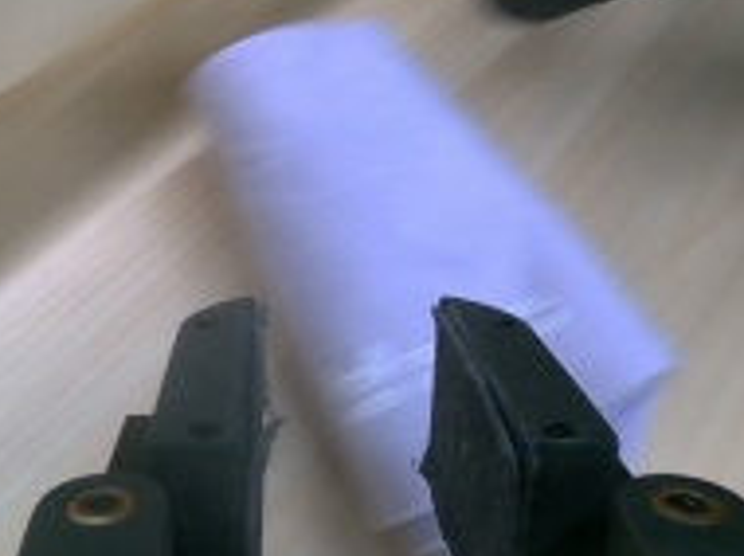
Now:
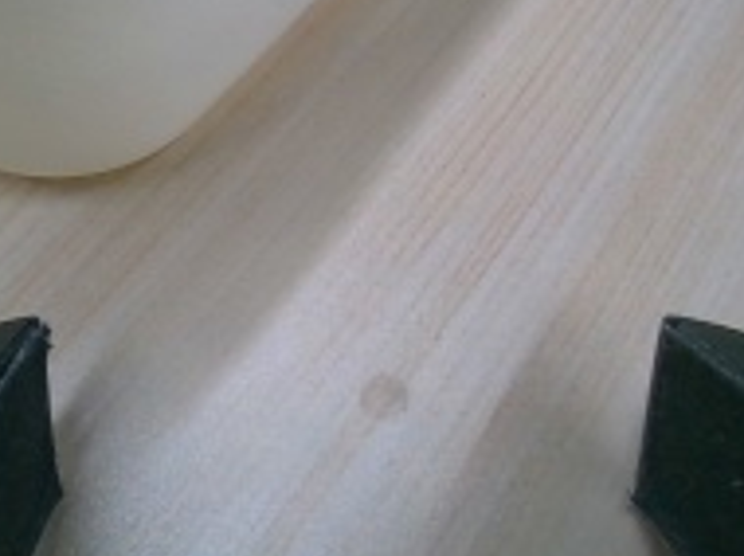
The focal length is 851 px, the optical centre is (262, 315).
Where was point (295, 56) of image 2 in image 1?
out of view
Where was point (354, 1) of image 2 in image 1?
out of view
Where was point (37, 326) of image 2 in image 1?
on the gripper
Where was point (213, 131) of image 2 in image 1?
out of view
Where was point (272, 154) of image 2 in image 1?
out of view
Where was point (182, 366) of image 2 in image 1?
out of view
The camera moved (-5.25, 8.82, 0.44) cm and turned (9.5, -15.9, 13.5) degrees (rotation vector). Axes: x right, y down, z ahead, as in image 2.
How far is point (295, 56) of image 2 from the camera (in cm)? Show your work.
In image 1: out of view, so can't triangulate
Depth by eye: about 14.0 cm
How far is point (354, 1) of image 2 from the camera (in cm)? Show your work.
In image 1: out of view, so can't triangulate
Depth by eye: about 14.6 cm
